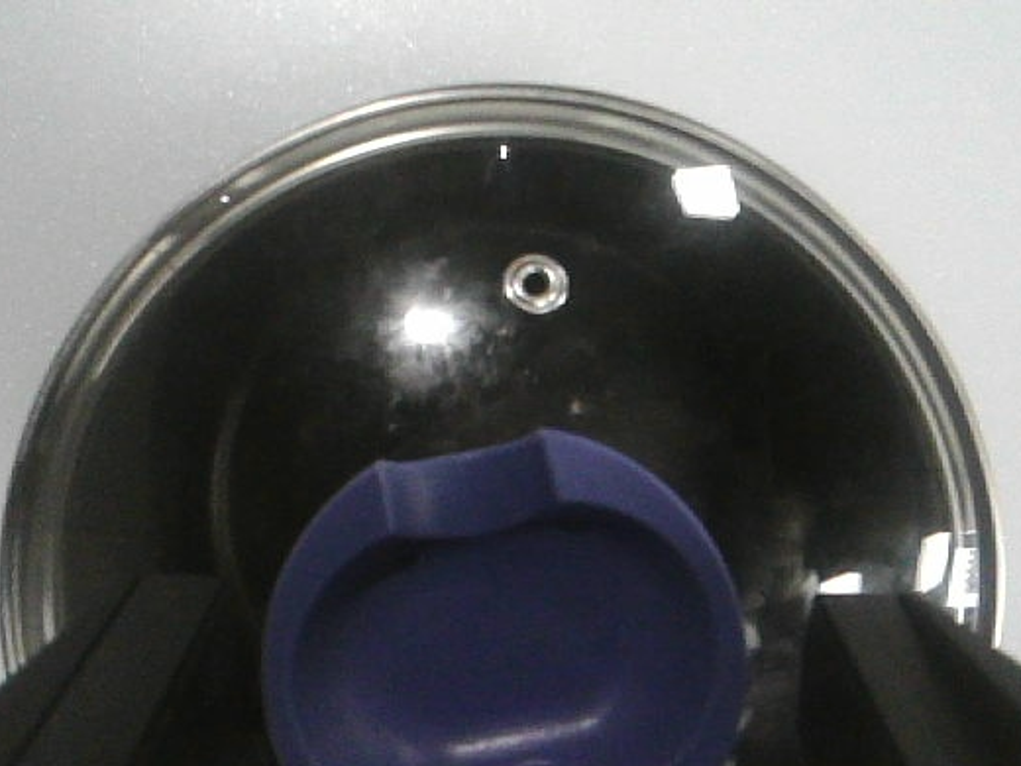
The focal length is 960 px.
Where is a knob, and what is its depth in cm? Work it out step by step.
Position in the image: (511, 668)
Edge pixels: (266, 714), (742, 621)
Size in pixels = √((742 - 266)² + (714 - 621)²) = 485 px
Real size ≈ 5.9 cm
Depth = focal length · real size / size in pixels = 960 · 5.9 / 485 = 11.7 cm
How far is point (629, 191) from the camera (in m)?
0.17
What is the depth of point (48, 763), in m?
0.08
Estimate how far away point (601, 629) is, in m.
0.12
